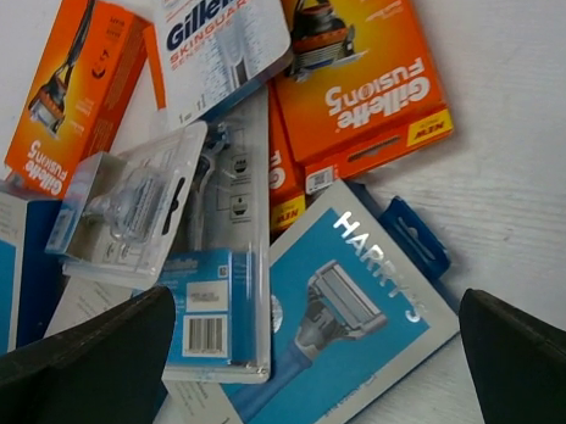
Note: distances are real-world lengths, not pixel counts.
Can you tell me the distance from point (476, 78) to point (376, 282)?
137 mm

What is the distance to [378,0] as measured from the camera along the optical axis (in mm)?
295

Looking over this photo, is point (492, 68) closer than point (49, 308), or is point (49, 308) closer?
point (492, 68)

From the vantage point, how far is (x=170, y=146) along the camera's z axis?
316 mm

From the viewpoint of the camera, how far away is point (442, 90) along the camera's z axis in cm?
27.6

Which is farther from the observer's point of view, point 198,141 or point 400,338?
point 198,141

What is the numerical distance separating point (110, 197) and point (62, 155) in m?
0.143

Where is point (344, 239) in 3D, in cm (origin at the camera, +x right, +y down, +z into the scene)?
(3.6, 1.6, 27.8)

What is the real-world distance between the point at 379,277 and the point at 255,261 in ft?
0.264

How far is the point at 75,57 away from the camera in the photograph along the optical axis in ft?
1.445

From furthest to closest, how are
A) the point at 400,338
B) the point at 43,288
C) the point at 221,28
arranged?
the point at 43,288
the point at 221,28
the point at 400,338

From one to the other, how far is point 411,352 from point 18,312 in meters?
0.327

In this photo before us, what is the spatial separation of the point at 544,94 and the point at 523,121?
0.018 metres

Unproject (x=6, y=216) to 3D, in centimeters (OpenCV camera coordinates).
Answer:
(-22.9, 0.4, 41.3)

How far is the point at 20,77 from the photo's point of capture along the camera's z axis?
524 mm

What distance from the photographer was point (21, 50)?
52.8cm

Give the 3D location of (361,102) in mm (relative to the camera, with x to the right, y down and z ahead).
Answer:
(48, -66, 293)

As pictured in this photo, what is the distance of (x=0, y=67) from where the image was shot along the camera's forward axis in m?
0.545

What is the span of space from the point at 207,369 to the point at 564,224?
0.227 metres

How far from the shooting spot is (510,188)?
26.6cm

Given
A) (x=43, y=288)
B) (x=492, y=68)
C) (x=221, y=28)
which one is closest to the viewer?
(x=492, y=68)

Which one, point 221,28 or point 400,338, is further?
point 221,28

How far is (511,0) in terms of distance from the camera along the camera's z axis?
27.8 cm
